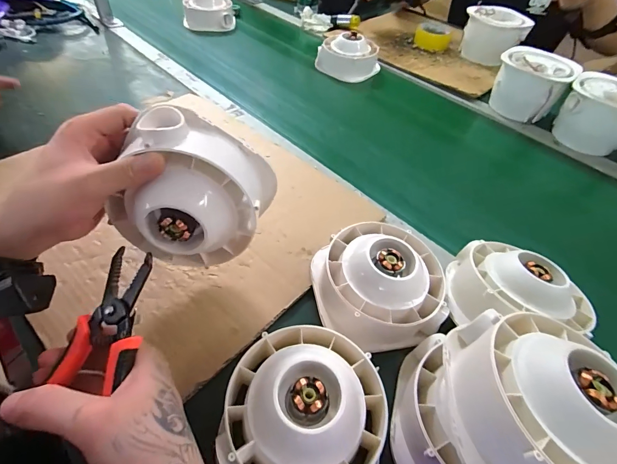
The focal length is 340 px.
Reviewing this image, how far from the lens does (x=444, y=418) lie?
270 mm

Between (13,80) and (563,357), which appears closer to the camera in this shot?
(563,357)

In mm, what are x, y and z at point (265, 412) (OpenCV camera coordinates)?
(-34, 142, 266)

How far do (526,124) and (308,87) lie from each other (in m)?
0.46

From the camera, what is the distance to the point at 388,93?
755 mm

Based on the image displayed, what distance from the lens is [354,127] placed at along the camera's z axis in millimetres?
657

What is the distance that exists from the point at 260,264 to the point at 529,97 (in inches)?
25.31

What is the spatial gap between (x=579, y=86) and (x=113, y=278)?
799 millimetres

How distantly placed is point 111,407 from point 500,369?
0.25 meters

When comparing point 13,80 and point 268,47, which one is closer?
point 13,80

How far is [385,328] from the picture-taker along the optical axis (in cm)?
35.7

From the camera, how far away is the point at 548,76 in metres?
0.64

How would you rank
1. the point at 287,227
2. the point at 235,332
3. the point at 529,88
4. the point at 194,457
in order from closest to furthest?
the point at 194,457, the point at 235,332, the point at 287,227, the point at 529,88

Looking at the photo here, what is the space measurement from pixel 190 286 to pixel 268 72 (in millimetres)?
604

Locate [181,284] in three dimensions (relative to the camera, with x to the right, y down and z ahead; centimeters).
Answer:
(-14.3, 5.9, 38.1)

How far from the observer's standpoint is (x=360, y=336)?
353mm

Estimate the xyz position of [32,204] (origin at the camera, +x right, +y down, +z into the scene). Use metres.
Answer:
(-0.210, -0.021, 0.256)

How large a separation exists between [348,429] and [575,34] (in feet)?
3.72

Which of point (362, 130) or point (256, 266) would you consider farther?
point (362, 130)

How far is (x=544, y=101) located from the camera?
66.3 centimetres

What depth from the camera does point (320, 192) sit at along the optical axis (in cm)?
50.6

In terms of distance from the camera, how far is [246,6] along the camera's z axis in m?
1.06

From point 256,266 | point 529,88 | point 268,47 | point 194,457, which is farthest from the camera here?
point 268,47
